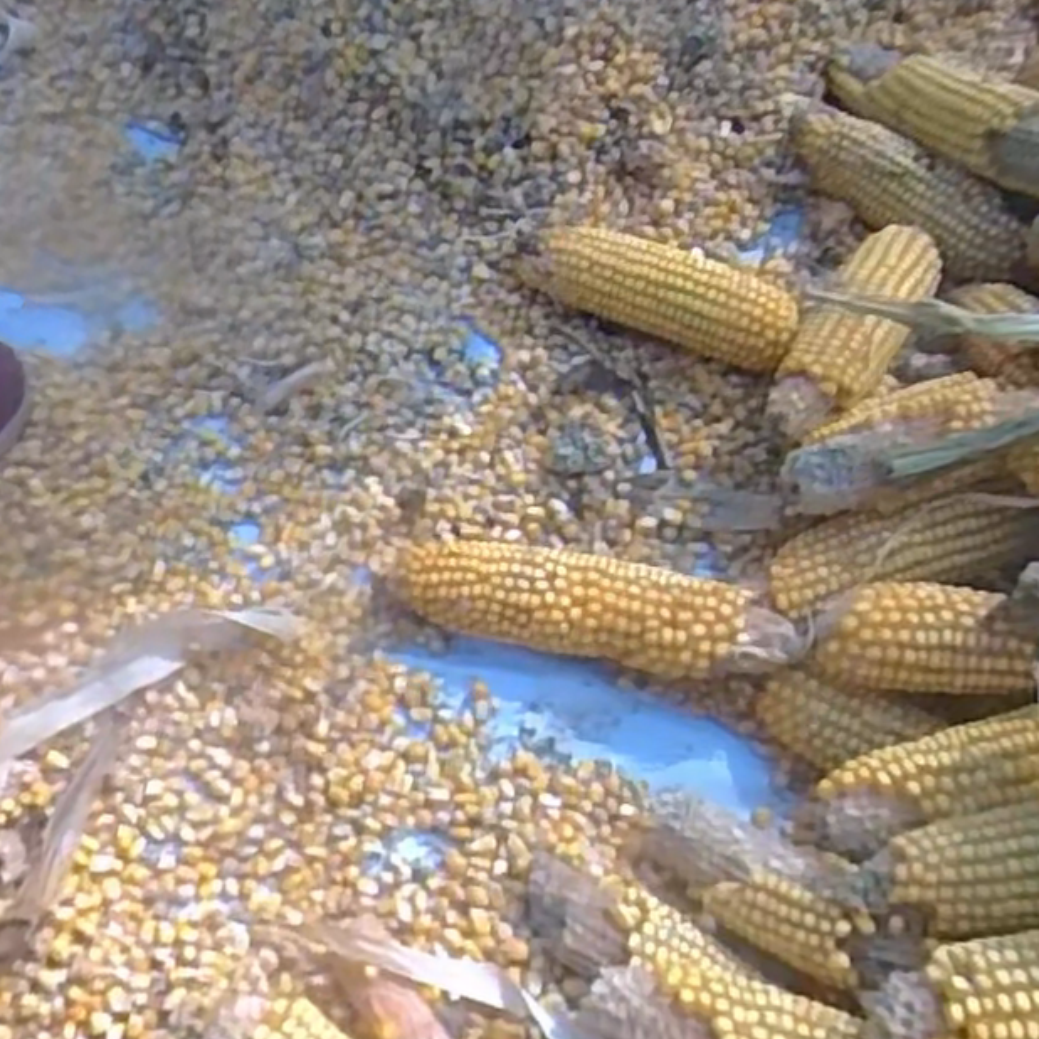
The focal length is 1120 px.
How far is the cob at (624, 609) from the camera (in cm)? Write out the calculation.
Opposite edges: (393, 565), (800, 654)
Actual size ≈ 20.1 cm
Size in pixels = √((800 − 393)² + (654 − 565)²) = 417 px
Depth = focal length × actual size / size in pixels = 1120 × 20.1 / 417 = 54.0 cm
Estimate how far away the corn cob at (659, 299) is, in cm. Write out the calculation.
Opposite edges: (536, 243), (792, 337)
Actual size ≈ 15.2 cm
Size in pixels = √((792 − 536)² + (337 − 243)²) = 273 px
Depth = focal length × actual size / size in pixels = 1120 × 15.2 / 273 = 62.4 cm
